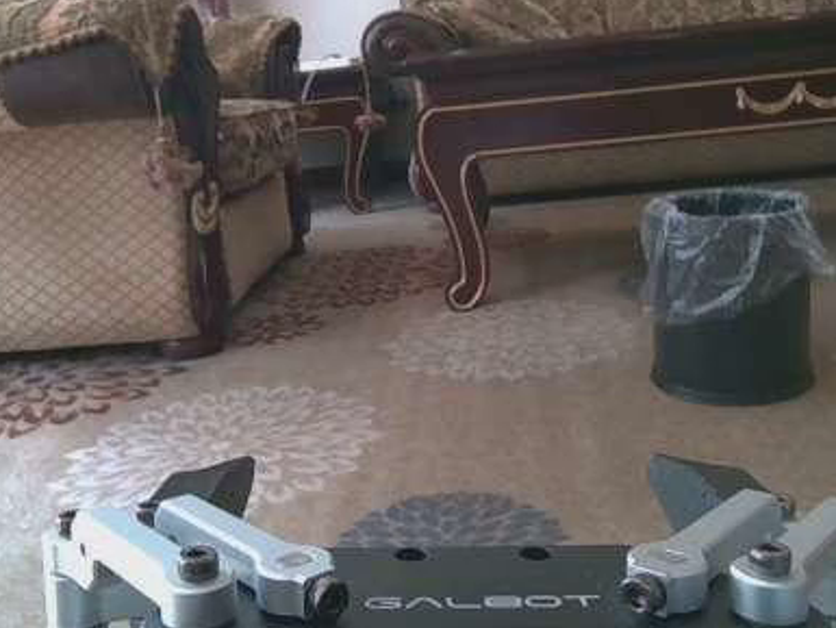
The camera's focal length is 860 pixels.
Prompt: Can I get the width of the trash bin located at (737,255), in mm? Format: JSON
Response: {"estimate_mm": 212}

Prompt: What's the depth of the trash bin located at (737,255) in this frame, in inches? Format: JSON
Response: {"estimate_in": 43.6}

